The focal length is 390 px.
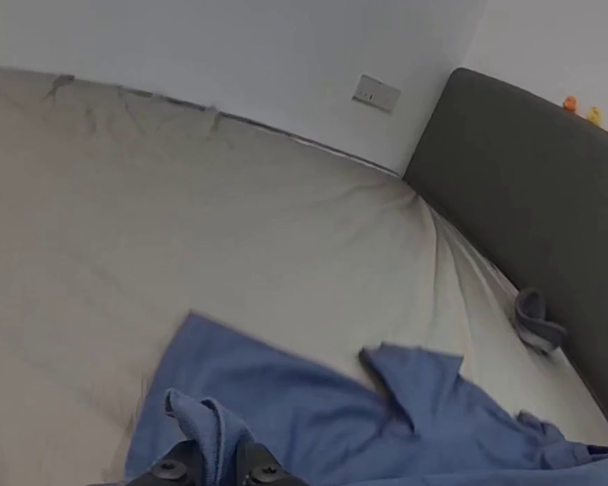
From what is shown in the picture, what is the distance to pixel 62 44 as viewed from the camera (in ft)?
3.272

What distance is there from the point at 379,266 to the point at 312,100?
0.831 metres

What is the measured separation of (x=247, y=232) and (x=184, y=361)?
316mm

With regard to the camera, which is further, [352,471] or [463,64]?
[463,64]

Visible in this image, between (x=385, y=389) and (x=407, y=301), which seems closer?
(x=385, y=389)

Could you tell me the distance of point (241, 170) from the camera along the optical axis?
0.882 m

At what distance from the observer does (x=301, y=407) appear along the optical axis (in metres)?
0.373

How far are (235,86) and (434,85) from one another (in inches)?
30.44

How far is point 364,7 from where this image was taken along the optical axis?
1221 millimetres

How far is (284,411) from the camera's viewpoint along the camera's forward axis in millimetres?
361

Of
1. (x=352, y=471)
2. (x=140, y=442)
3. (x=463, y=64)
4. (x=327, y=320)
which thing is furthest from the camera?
(x=463, y=64)

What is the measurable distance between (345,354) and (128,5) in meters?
1.187

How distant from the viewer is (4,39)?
911 mm

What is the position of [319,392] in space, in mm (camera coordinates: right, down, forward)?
(21, 159, 402)

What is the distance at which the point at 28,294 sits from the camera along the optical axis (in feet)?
1.113

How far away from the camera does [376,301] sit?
0.633 meters

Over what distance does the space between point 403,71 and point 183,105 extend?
0.814 m

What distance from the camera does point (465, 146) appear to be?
128.3cm

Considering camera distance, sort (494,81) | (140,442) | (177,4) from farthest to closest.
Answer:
(494,81)
(177,4)
(140,442)

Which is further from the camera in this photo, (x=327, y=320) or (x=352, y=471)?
(x=327, y=320)

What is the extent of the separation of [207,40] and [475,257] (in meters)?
1.055

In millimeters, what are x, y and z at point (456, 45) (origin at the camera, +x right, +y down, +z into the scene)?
(622, -768, 1368)

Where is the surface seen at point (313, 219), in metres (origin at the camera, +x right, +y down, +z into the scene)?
(0.021, -0.047, 0.807)
